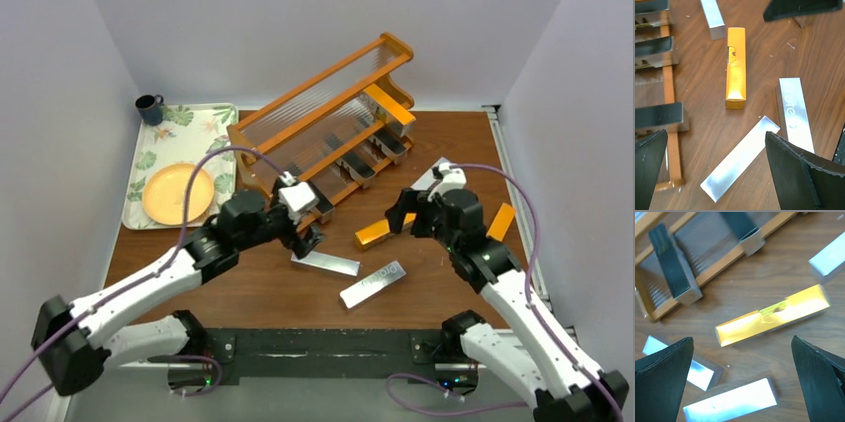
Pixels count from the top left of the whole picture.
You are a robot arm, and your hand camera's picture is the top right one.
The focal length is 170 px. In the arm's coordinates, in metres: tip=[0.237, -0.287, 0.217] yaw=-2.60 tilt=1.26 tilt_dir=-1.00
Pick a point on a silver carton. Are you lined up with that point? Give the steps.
Silver carton: pixel (739, 157)
Spot straight below the gripper: (725, 157)
Error right in the picture ≈ 0.025 m
Error up in the picture ≈ 0.000 m
Picture right, in the arm's axes = (cos(yaw), sin(yaw)) = (cos(-2.60), sin(-2.60)) = (-0.857, -0.516)
Picture up, in the arm's axes = (-sin(yaw), cos(yaw)) = (0.516, -0.857)
Move = error right × picture right + error up × picture up = 0.025 × (-0.857, -0.516) + 0.000 × (0.516, -0.857) = (-0.021, -0.013) m
Goal = tip + move = (0.237, -0.287) + (-0.021, -0.013) = (0.216, -0.300) m
Distance to move = √((-0.021)² + (-0.013)²) = 0.025 m
Lined up (within 0.02 m)? 0.025 ≥ 0.02, so no
